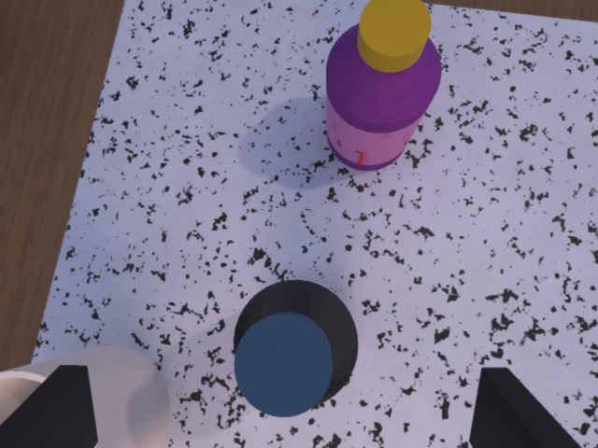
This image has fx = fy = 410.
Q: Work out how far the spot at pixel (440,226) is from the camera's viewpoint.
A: 0.280 m.
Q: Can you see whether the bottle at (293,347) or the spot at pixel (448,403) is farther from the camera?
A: The spot at pixel (448,403).
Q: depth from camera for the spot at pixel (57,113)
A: 1.173 m.
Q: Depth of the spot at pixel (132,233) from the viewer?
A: 0.294 m.
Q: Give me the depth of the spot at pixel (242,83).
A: 0.305 m.
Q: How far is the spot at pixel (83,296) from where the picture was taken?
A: 0.290 m.
